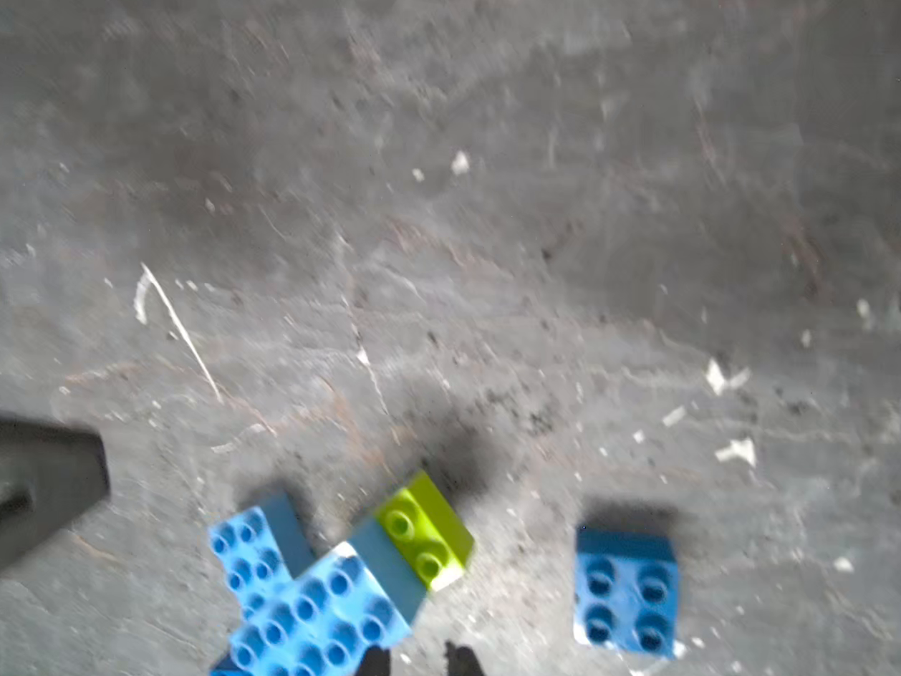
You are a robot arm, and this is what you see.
<question>What's the physical length of the lime-green brick seen at (432, 539) in meters?</question>
<answer>0.03 metres.</answer>
<question>Tell me the distance from the viewpoint to the lime-green brick seen at (432, 539). [meters]</question>
<answer>0.16 metres.</answer>
<question>How wide does the hand have to open to take the lime-green brick seen at (432, 539) in meters?</question>
<answer>0.02 metres.</answer>
